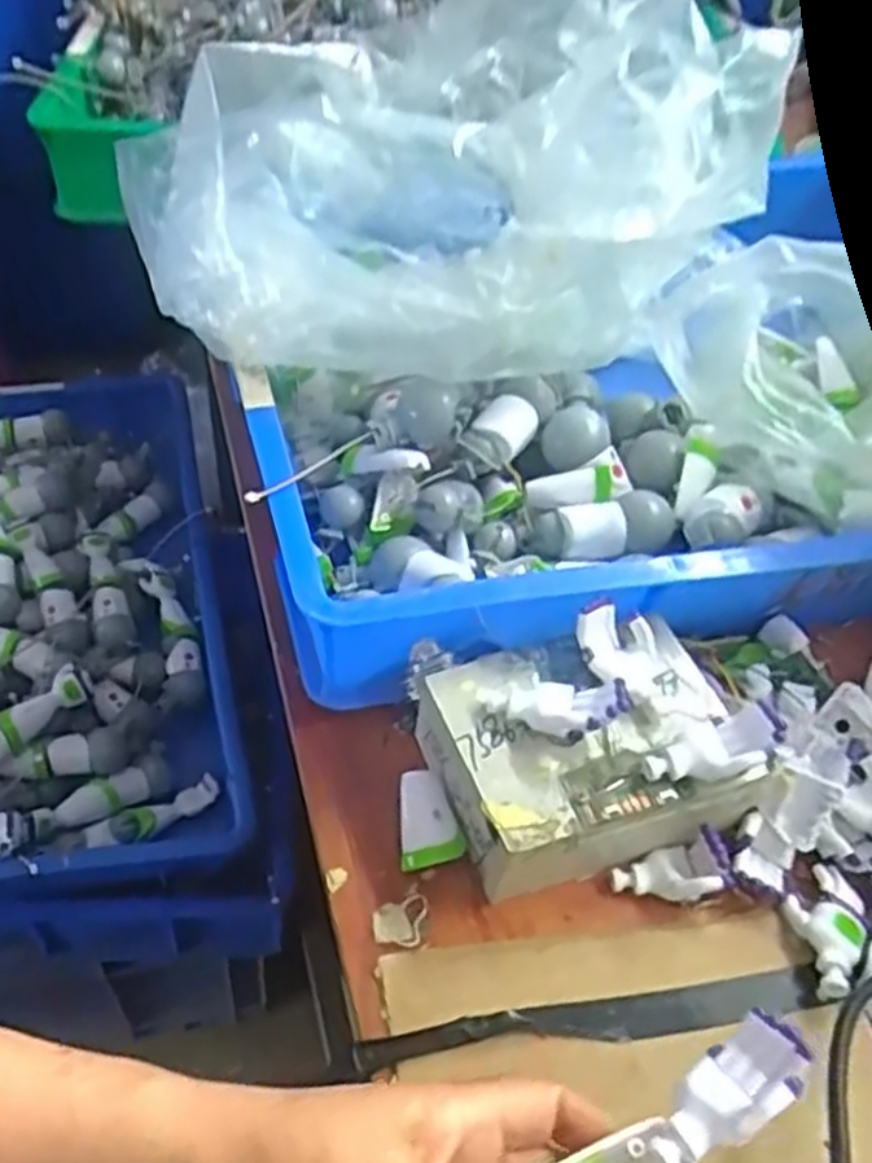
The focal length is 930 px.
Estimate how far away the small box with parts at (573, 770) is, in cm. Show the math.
Endpoints: (461, 826), (762, 709)
Physical span ≈ 14.4 cm
Span in the image = √((762 − 461)² + (826 − 709)²) = 323 px
Depth = focal length × physical span / span in the image = 930 × 14.4 / 323 = 41.5 cm
